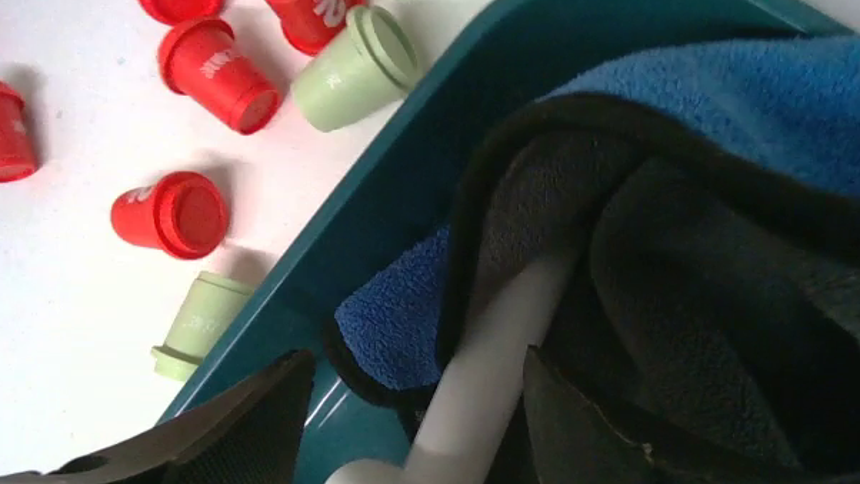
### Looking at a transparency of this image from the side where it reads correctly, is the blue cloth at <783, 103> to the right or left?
Right

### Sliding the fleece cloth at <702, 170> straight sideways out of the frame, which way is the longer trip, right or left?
Left

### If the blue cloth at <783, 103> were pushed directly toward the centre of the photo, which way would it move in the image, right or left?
Left

